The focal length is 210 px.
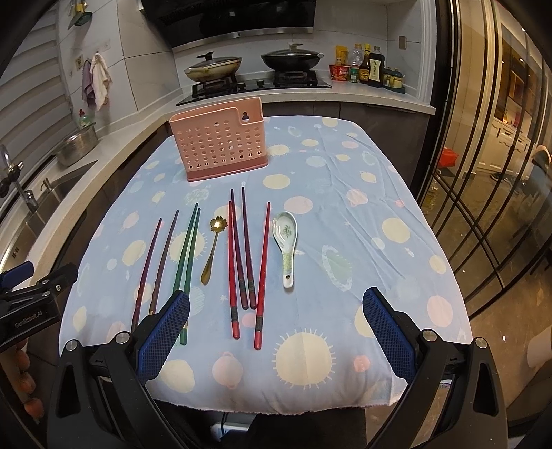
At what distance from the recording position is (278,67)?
2.838ft

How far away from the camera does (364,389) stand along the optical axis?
0.170 metres

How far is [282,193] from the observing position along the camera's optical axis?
0.384 meters

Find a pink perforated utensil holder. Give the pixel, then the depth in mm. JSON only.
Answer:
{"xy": [219, 145], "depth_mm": 392}

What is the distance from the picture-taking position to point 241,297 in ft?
0.828

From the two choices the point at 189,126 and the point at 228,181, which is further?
the point at 228,181

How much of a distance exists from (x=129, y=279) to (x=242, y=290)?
0.193 metres

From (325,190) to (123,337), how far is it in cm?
37.6

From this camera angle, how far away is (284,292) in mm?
258

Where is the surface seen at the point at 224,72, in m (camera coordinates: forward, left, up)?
(0.853, 0.271, 0.820)

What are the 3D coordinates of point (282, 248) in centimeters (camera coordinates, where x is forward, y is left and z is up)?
(30.1, -0.7, -2.3)

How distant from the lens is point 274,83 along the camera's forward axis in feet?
2.970

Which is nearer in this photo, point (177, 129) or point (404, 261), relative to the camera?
point (404, 261)

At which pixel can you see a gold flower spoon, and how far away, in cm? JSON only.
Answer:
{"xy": [212, 249], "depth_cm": 30.9}

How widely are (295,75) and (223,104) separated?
0.803 m

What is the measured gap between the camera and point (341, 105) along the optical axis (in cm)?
79.3

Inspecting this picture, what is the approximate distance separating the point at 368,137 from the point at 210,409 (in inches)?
27.78

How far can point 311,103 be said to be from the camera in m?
0.795

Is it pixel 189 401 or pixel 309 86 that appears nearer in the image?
pixel 189 401

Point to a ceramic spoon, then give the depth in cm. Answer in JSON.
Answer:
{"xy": [285, 242], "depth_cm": 30.8}
